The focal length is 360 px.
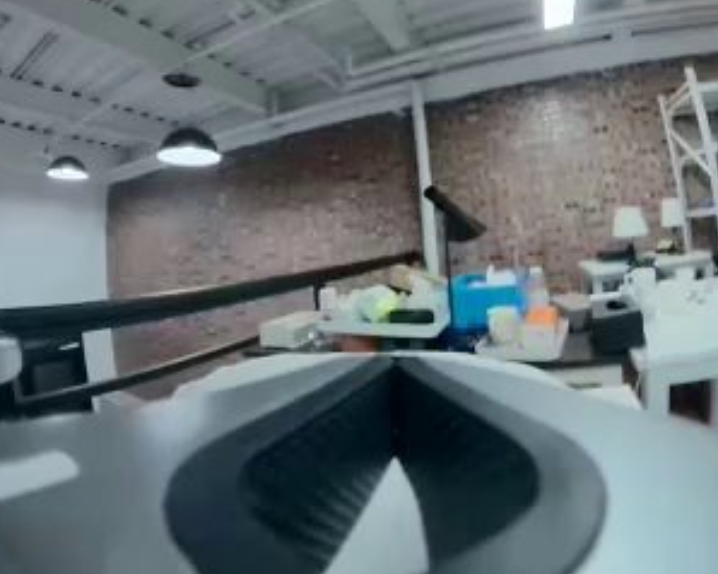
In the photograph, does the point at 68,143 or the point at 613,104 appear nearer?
the point at 613,104

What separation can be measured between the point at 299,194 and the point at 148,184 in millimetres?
2938

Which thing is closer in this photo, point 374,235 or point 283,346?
point 283,346

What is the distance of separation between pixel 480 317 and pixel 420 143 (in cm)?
221.0

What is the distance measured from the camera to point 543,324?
0.897 m

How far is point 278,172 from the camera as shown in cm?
388.3

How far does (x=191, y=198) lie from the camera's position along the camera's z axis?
180.21 inches

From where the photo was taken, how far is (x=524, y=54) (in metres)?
2.533

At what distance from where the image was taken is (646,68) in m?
2.099

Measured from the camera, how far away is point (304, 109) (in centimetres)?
341.9

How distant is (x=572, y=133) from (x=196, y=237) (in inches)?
175.74

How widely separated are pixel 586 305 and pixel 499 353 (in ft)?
1.229

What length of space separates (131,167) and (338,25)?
4183 mm

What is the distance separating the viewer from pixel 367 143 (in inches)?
132.81

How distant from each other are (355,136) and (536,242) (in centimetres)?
202.2

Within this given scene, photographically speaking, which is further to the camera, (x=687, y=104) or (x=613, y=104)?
(x=613, y=104)

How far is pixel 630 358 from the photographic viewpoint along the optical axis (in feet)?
2.510

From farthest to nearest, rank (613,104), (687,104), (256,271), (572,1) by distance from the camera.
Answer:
1. (256,271)
2. (613,104)
3. (687,104)
4. (572,1)

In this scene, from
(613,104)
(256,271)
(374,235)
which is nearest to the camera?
(613,104)

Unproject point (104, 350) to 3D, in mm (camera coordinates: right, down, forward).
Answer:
(-4303, 1281, 5808)

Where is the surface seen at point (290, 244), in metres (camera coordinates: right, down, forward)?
(-0.742, -0.437, 3.899)

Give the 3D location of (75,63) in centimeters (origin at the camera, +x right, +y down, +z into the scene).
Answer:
(-293.9, -199.7, 270.8)

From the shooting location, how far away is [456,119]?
9.621 feet
